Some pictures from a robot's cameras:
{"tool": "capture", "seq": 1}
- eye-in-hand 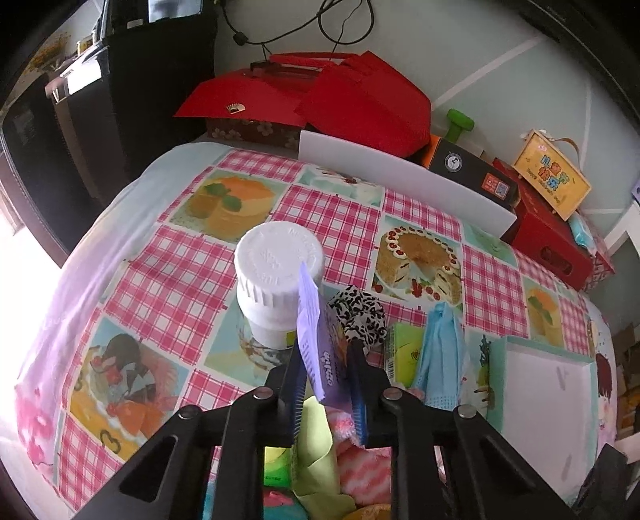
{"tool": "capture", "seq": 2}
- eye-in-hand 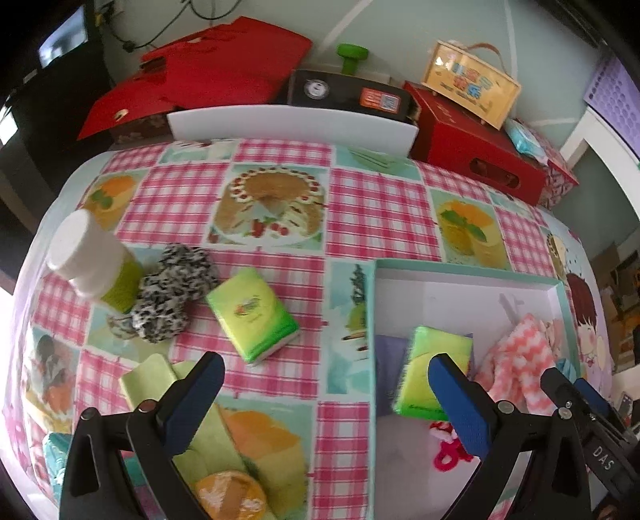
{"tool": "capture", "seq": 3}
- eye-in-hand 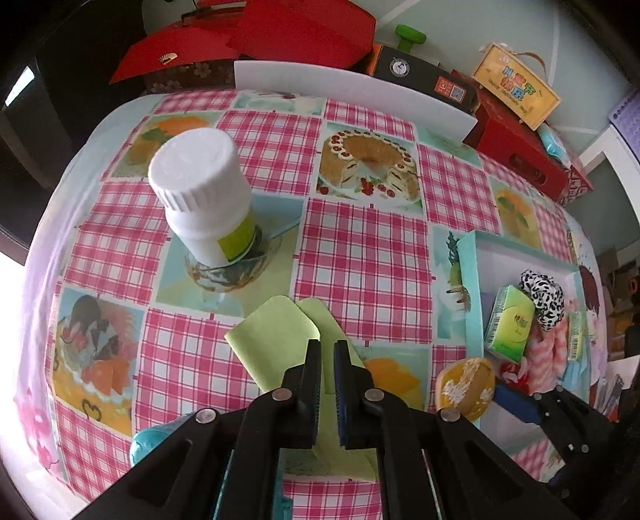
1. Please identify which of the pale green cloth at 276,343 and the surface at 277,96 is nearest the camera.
the pale green cloth at 276,343
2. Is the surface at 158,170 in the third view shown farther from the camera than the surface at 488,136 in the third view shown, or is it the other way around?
the surface at 488,136 in the third view shown
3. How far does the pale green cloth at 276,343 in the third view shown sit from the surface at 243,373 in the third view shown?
35 mm
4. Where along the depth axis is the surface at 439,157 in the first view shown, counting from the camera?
316 mm
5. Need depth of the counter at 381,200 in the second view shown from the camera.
264 mm
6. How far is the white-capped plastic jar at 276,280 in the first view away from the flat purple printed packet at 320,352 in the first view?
49 mm
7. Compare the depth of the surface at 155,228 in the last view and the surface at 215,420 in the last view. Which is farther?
the surface at 155,228 in the last view
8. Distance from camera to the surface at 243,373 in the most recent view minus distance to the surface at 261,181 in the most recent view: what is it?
-50 mm
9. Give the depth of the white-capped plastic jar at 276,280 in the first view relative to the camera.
124 mm
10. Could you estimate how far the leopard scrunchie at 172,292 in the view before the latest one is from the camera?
163 mm
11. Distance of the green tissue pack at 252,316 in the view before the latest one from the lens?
170 mm
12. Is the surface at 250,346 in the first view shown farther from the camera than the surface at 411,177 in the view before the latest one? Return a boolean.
false
